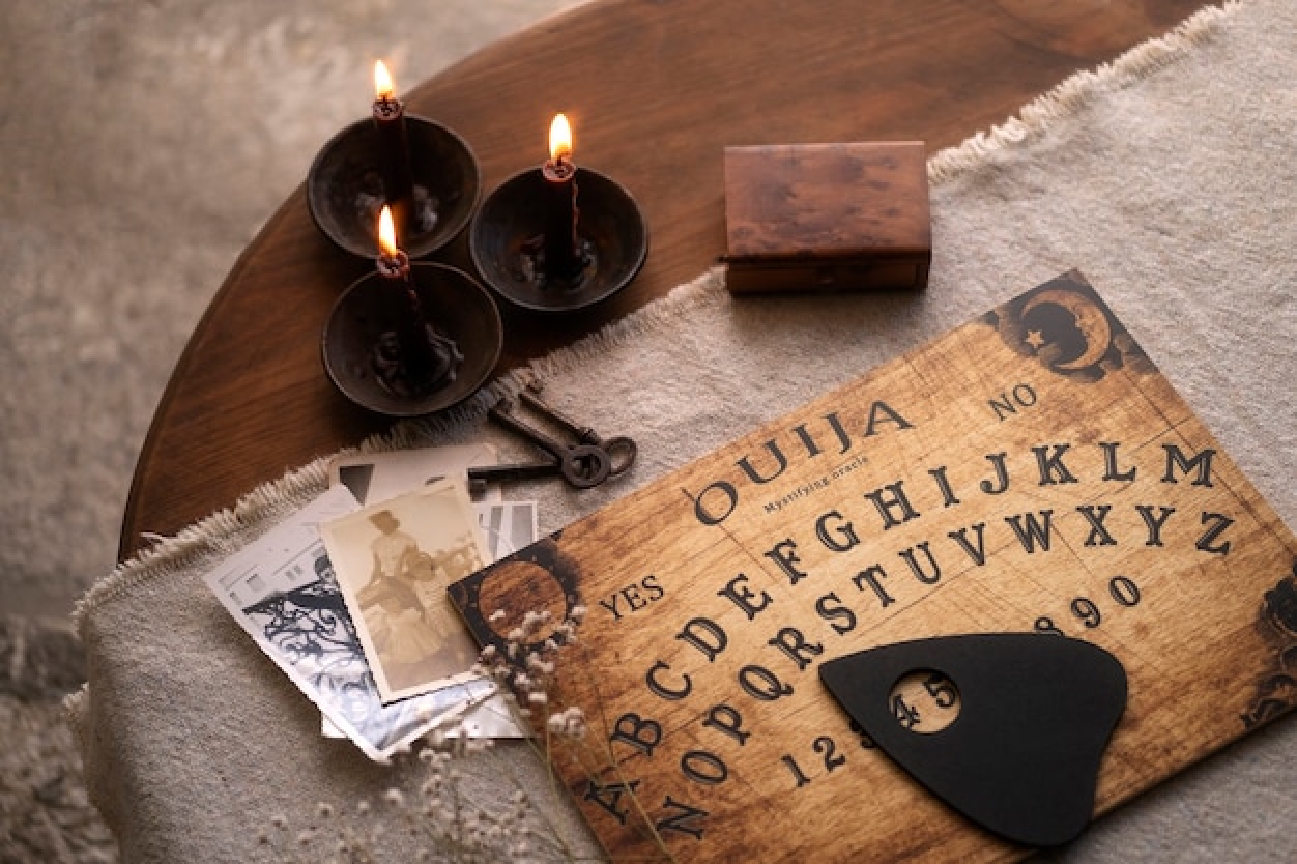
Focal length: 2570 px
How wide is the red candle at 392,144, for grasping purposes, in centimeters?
1.5 cm.
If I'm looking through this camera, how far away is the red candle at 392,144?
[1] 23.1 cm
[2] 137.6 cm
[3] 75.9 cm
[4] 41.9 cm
2
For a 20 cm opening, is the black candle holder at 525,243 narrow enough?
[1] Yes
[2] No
1
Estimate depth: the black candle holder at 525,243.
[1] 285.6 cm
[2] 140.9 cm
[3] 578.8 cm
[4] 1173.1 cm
2
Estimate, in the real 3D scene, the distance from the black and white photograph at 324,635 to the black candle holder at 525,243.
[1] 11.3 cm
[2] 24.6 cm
2
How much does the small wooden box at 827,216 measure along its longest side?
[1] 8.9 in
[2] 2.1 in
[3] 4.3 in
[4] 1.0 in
3
